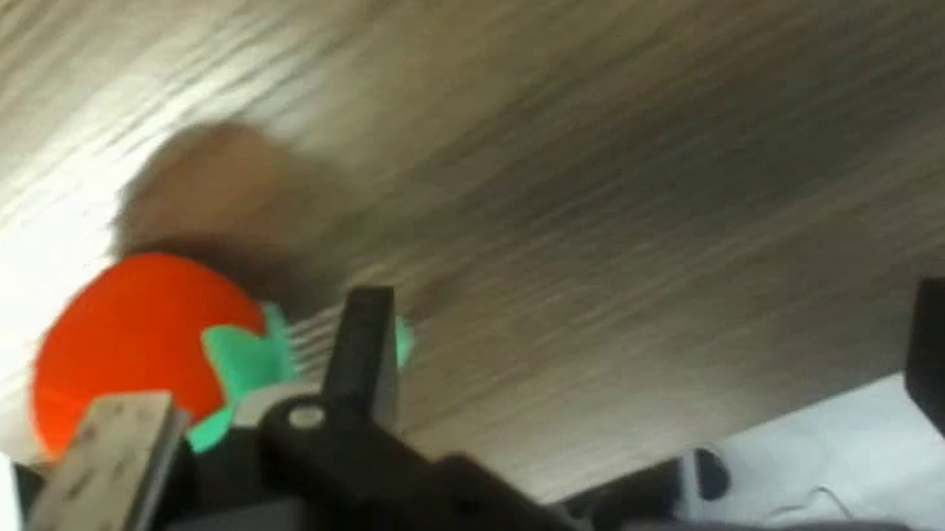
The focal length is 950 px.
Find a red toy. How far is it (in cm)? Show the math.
Pixel: (122, 341)
Endpoints: (32, 363), (287, 340)
Apparent size = sqrt((287 - 32)**2 + (363 - 340)**2) = 256 px
Real size ~ 4.9 cm
Distance = focal length * real size / apparent size = 950 * 4.9 / 256 = 18.2 cm
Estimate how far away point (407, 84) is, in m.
0.178
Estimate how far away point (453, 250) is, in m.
0.206
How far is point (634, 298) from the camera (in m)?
0.213
